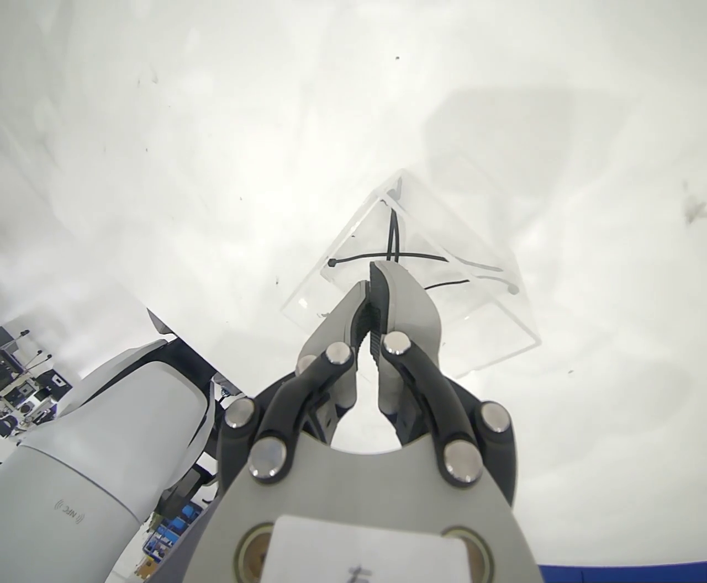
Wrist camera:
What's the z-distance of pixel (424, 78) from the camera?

4.1 in

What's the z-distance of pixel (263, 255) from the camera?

7.3 in

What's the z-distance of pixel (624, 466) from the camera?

7.4 in

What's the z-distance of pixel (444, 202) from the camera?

5.1 in

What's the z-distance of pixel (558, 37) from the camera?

3.4 in

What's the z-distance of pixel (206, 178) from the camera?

6.5 in

